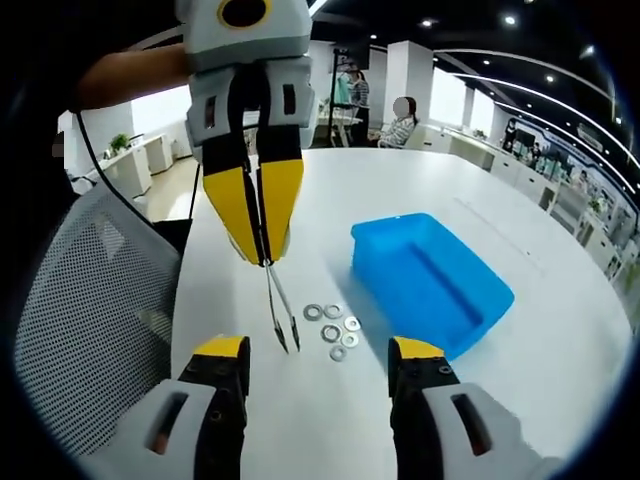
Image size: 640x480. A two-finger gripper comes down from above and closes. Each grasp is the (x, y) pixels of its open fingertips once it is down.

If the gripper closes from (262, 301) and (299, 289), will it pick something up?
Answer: Yes

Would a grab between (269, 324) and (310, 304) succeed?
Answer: No

